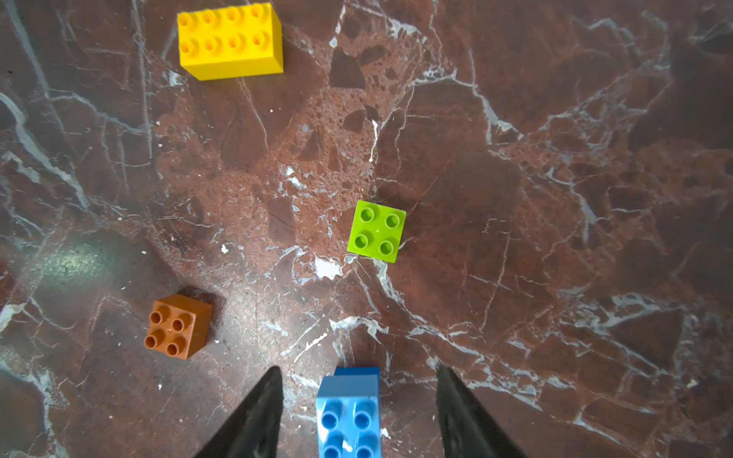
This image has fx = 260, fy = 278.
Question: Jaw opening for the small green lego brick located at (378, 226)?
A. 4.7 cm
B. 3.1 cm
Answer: B

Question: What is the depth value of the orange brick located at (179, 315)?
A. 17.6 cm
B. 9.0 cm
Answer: A

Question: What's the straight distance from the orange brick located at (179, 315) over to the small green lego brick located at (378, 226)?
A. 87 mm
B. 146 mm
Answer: B

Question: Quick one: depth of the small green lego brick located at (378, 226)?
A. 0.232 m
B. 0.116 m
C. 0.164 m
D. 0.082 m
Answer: C

